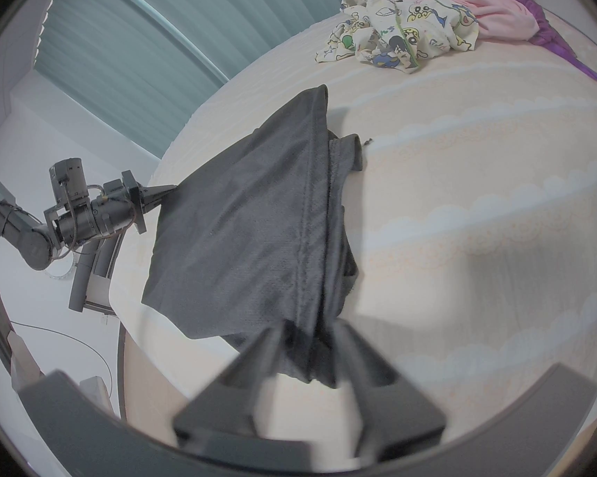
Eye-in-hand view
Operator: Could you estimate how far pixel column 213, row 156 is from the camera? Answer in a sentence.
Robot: Pixel column 213, row 156 sits about 0.323 metres away.
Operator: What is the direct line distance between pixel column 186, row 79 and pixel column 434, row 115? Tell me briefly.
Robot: Best guess: 1.950 metres.
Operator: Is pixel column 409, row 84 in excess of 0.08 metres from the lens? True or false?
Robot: true
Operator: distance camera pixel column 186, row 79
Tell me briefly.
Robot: Around 1.079 metres.
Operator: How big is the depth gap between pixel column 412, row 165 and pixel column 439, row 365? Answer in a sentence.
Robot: Depth difference is 0.043 metres.
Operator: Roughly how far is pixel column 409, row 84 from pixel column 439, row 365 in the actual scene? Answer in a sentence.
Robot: The distance is about 0.232 metres.
